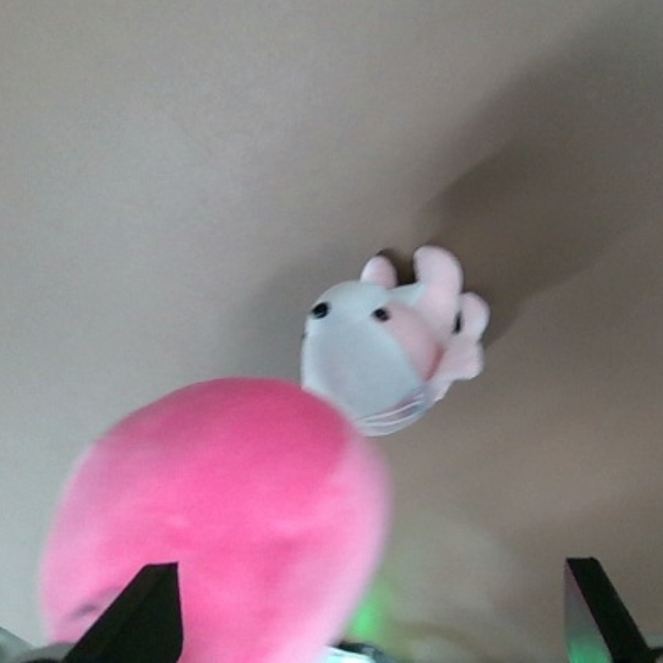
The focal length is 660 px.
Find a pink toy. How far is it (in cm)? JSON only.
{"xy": [241, 482], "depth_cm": 24.2}
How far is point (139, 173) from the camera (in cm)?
57.3
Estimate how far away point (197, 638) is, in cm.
21.1
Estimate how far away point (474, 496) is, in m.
0.734
